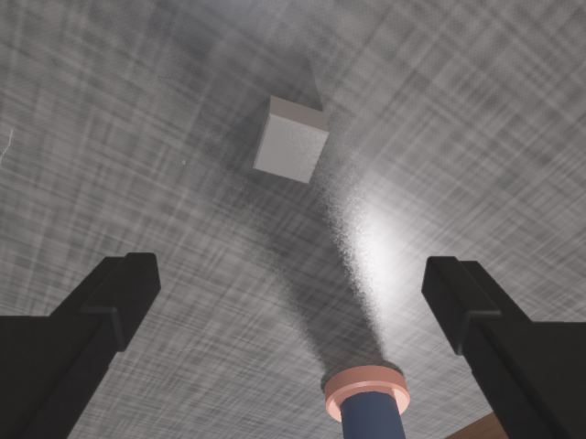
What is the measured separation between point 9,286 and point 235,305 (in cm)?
18.7

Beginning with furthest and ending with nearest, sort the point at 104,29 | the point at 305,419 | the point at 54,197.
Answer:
the point at 305,419, the point at 54,197, the point at 104,29

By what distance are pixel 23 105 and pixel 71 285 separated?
15.3cm

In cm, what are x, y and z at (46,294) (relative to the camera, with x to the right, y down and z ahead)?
(-20.9, 6.3, 30.8)

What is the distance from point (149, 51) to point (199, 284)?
0.181 meters

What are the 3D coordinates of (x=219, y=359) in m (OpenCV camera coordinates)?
(-0.074, 0.142, 0.368)

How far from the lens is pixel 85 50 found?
0.199m

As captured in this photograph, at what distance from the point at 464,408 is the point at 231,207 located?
38.4 centimetres

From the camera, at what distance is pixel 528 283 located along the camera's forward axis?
312 mm

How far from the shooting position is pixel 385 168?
24.5 centimetres

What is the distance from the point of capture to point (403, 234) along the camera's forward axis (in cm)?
27.8

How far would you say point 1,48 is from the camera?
0.197 metres

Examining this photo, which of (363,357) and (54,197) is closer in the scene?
(54,197)

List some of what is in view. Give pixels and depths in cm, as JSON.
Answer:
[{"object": "cube", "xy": [290, 140], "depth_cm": 19.6}]

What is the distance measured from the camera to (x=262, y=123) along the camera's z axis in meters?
0.225

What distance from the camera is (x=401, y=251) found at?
288mm

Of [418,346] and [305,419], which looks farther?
[305,419]

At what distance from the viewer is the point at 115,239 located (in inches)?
10.84
